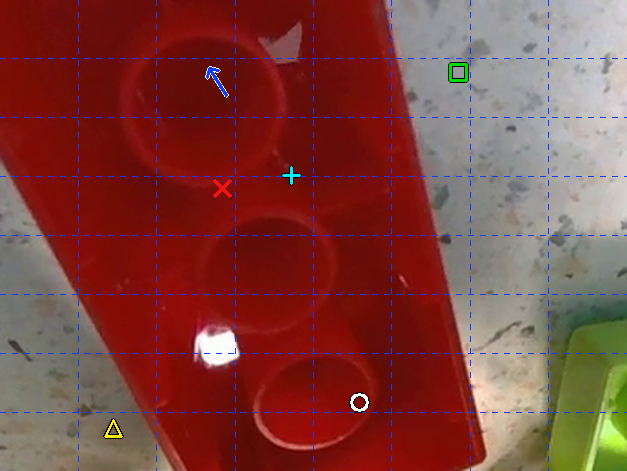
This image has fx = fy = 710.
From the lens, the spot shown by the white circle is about 73 mm away.
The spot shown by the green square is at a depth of 83 mm.
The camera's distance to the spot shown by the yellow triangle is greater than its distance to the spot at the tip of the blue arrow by 40 mm.
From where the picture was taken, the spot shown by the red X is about 59 mm away.
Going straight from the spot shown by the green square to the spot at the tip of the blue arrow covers 39 mm.
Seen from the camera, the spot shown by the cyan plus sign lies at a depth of 64 mm.
